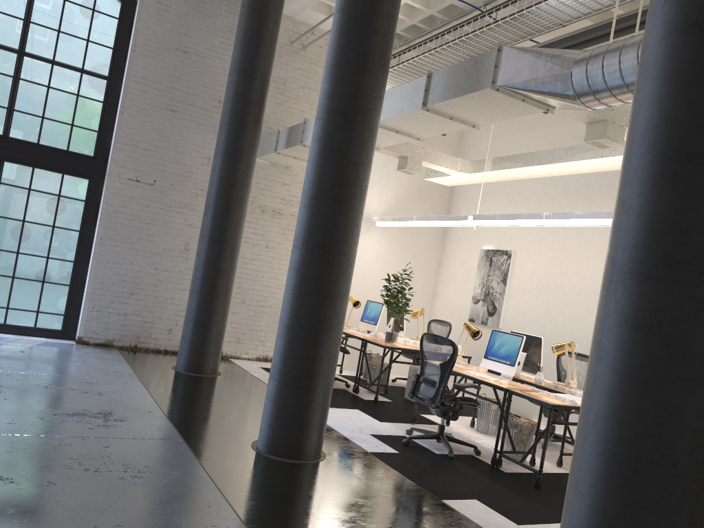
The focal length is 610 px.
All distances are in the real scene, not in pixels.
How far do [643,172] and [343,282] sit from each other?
289 centimetres

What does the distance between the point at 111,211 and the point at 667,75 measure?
7424 millimetres

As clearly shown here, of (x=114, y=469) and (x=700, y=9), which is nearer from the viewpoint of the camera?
(x=700, y=9)

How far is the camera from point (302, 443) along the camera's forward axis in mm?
4723

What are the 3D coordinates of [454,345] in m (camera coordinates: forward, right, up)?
(5.65, 0.95, -0.67)

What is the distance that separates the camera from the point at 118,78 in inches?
328

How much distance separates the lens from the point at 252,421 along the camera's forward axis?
18.6ft

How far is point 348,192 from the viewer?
4.76 metres

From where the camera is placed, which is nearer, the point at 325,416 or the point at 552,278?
the point at 325,416

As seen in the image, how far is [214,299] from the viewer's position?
746cm

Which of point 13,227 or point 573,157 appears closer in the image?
point 573,157

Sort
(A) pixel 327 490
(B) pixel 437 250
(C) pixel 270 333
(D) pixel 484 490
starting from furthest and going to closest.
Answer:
1. (B) pixel 437 250
2. (C) pixel 270 333
3. (D) pixel 484 490
4. (A) pixel 327 490

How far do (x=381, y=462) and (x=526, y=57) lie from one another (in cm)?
333

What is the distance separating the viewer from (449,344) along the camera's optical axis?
18.6 feet

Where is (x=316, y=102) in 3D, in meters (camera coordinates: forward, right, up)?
(9.45, -0.55, 2.66)

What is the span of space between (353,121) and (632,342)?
315 cm

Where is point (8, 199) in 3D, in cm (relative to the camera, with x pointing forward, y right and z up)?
(789, -444, 96)

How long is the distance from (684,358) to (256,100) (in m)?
6.46

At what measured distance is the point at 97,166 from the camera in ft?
27.2

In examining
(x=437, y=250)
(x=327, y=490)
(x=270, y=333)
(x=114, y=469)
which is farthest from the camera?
(x=437, y=250)

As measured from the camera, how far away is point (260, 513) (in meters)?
3.59

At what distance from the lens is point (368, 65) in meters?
4.77

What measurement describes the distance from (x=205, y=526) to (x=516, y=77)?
3480 mm
